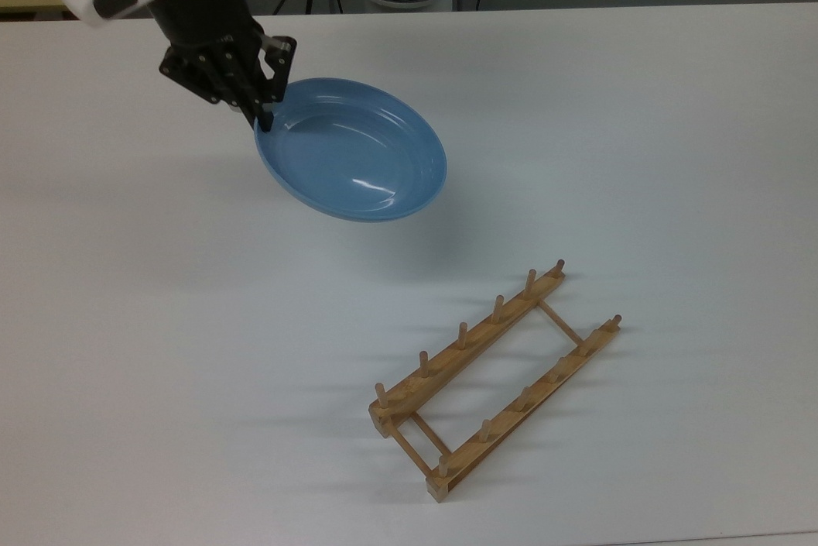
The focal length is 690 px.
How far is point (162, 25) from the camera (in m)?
0.56
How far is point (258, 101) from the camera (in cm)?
65.5
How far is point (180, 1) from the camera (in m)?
0.54
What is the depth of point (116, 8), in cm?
50.7
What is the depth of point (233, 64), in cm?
60.7
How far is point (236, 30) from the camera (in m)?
0.58
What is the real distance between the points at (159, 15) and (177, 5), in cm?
2.3
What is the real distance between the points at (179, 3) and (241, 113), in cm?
15.1
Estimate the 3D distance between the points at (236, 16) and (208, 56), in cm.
5.7
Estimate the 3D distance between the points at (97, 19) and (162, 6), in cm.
5.2
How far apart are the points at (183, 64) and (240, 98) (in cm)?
5.7
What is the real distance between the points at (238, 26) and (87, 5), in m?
0.12
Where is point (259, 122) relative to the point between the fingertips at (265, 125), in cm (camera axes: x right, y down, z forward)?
0.0, 0.2, -1.9
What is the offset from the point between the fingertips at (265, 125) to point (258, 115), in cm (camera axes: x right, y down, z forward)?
0.1, -0.4, -2.7
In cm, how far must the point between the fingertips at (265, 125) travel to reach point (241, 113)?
2.8
